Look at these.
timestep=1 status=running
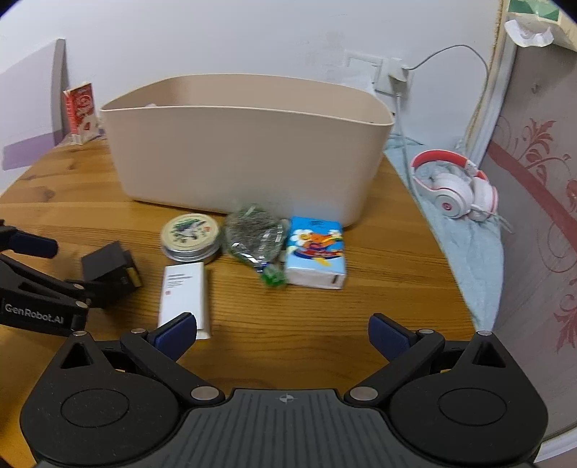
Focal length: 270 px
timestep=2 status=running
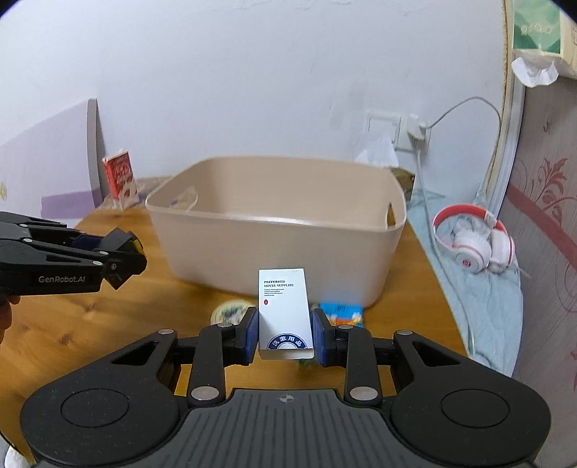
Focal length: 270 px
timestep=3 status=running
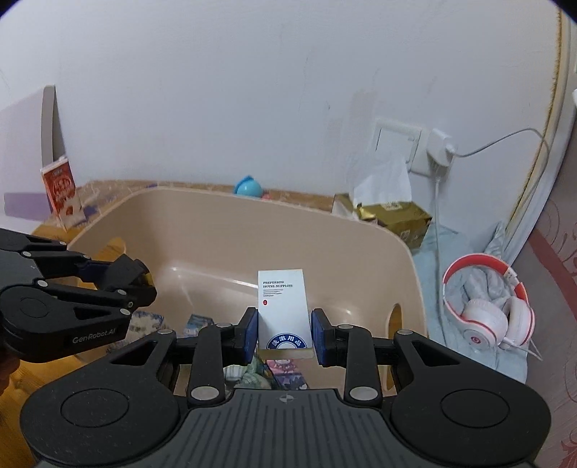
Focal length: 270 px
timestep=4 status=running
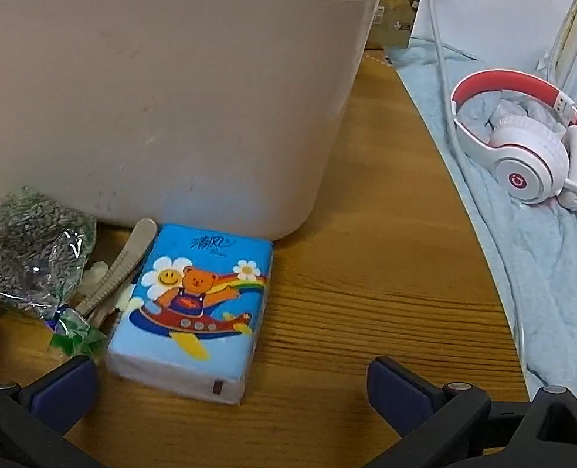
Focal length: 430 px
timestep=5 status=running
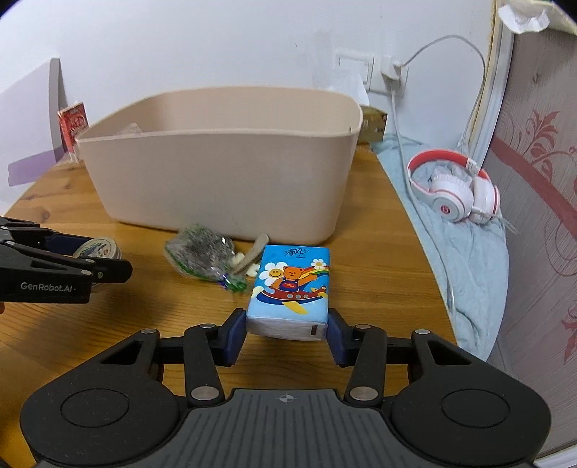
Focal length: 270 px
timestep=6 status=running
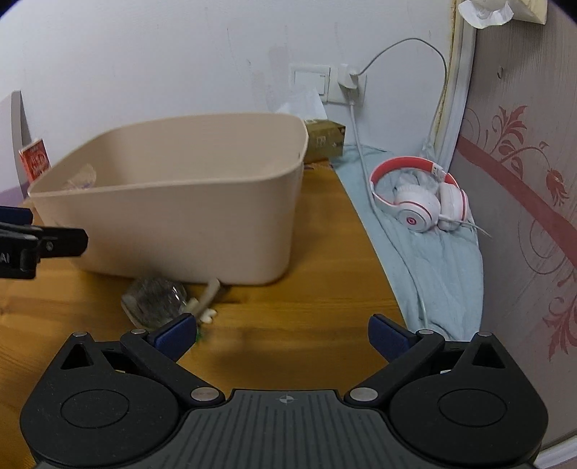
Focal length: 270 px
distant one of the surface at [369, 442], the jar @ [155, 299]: jar @ [155, 299]
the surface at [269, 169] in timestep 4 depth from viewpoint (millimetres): 163
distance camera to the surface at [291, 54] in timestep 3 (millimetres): 376
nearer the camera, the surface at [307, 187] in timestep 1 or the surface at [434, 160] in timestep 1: surface at [307, 187] in timestep 1
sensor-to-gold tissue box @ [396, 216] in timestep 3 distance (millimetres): 372
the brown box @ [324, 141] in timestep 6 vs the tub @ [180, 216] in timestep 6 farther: brown box
